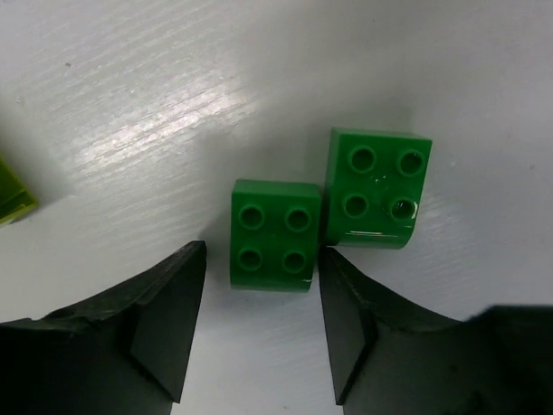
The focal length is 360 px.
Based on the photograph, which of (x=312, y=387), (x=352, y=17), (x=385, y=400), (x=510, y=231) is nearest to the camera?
(x=385, y=400)

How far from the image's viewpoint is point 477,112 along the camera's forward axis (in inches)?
5.25

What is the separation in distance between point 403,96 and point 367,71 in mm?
16

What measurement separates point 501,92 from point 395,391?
11.9 cm

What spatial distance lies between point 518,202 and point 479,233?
0.02 meters

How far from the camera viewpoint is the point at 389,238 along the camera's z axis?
129 mm

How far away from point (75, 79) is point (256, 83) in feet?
0.22

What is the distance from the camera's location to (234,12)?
0.403ft

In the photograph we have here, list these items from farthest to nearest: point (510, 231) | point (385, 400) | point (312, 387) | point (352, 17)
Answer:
point (312, 387), point (510, 231), point (352, 17), point (385, 400)

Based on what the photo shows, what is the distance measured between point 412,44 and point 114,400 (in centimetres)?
13.8

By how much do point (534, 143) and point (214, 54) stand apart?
0.13 m

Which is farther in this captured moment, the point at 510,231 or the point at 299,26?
the point at 510,231

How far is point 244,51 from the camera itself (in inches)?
4.99

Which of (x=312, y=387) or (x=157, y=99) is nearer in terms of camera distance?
(x=157, y=99)

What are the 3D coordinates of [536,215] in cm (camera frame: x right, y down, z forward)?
(10.8, 0.3, 14.6)

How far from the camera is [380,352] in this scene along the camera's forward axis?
2.63 inches

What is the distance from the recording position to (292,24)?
0.407 ft

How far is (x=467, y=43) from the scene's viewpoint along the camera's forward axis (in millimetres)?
126

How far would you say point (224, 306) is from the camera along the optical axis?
0.16 metres

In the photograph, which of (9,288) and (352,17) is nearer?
(352,17)

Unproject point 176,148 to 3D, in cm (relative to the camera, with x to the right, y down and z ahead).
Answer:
(-3.9, -2.3, 13.7)

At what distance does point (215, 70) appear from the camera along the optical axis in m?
0.13

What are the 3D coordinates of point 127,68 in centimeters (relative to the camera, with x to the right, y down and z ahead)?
(-5.4, -5.1, 12.8)
